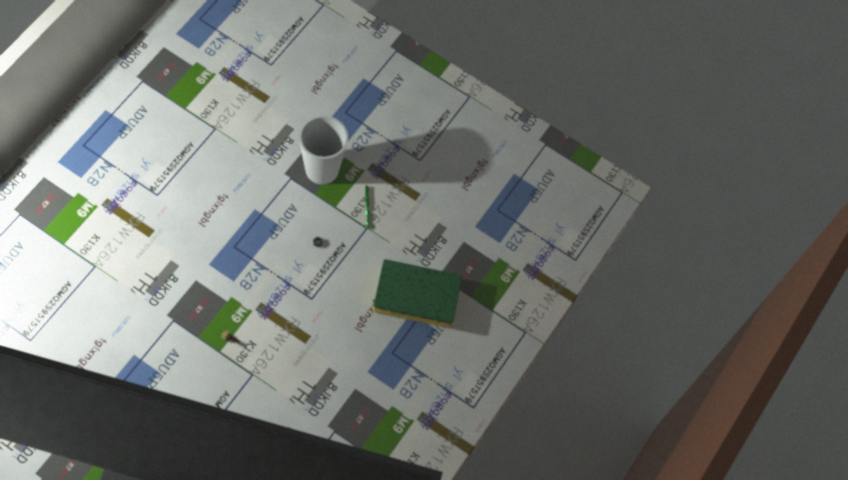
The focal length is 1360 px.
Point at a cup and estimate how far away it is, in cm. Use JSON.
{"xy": [323, 143], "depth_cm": 195.2}
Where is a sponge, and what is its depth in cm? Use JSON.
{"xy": [417, 293], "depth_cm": 188.2}
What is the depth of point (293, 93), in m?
2.022
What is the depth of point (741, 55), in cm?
310.2
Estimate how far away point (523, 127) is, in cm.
203.3
